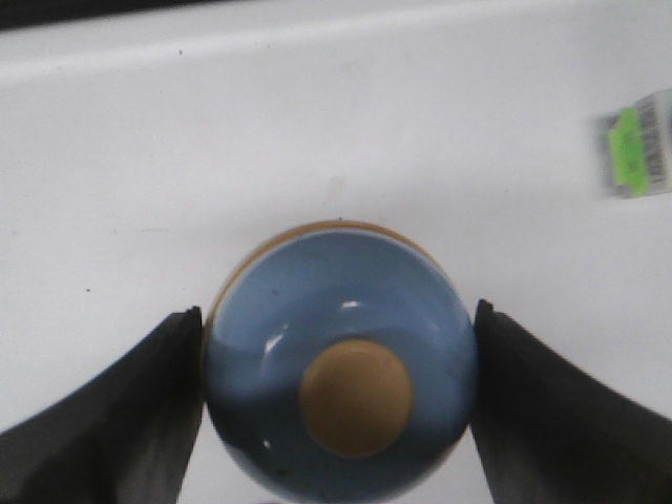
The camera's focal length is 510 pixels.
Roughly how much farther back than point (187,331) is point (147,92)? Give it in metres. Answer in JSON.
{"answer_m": 0.117}
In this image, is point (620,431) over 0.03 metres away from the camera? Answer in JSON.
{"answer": true}
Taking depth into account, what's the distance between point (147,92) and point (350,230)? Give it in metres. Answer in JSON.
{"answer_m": 0.156}
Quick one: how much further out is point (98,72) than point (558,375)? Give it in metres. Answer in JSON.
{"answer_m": 0.136}
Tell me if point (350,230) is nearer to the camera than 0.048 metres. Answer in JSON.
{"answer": false}
